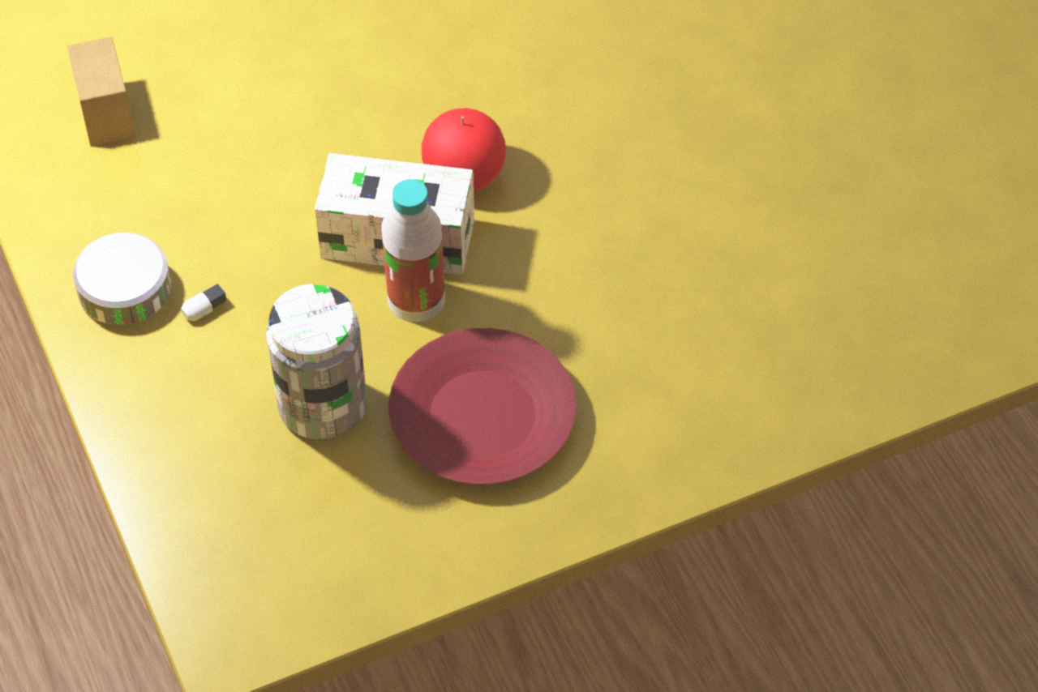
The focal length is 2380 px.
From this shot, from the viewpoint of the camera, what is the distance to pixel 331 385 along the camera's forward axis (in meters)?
2.007

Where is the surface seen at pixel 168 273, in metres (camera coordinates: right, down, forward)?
(-0.317, -0.066, 2.151)

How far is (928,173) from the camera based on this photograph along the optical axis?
2248 mm

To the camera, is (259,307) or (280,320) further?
(259,307)

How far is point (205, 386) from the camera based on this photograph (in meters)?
2.110

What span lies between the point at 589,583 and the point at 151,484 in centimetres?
83.8

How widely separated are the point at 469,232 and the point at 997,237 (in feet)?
1.606

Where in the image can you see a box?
(370, 199)

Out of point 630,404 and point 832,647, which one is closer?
point 630,404

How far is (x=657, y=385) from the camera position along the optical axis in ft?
6.918

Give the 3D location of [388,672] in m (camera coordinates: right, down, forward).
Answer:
(-0.148, 0.371, 2.704)

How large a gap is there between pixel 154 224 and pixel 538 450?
0.441 metres

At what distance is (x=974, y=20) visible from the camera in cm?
236.1

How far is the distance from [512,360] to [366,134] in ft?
1.008

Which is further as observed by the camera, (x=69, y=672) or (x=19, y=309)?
(x=19, y=309)

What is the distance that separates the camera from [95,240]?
2.165 m

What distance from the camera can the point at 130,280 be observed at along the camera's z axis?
2.134 meters

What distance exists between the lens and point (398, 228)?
6.739 ft
